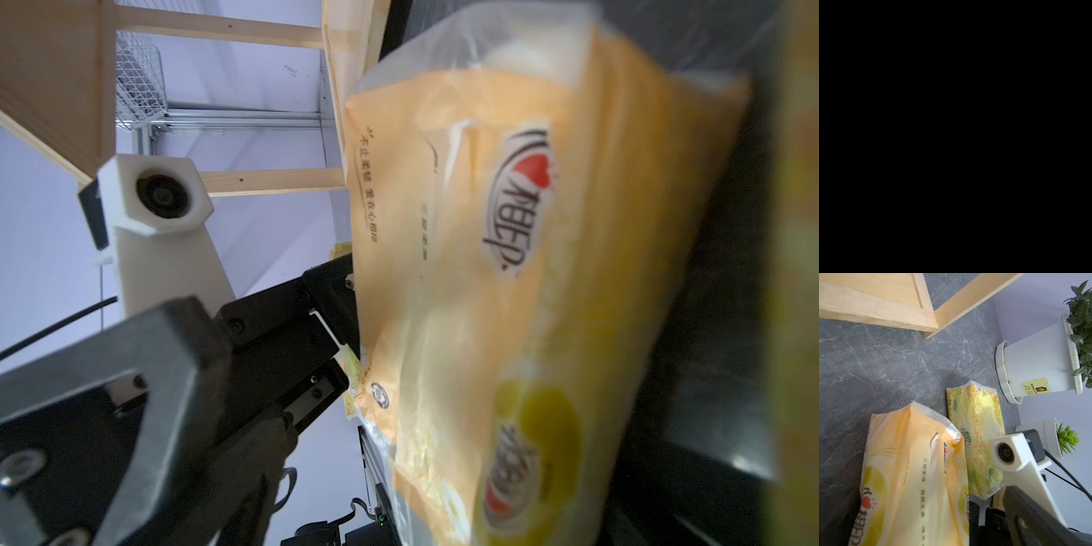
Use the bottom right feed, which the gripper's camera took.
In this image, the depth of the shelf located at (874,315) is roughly 11.1 cm.
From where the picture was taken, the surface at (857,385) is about 11.5 cm away.
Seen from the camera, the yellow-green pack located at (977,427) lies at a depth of 18.6 cm.
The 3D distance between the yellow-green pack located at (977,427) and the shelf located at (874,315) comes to 14.6 cm.
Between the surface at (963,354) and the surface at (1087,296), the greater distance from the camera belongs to the surface at (1087,296).
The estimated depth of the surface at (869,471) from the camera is 8.7 cm.
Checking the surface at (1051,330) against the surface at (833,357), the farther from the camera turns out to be the surface at (1051,330).
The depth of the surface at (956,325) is 27.0 cm.
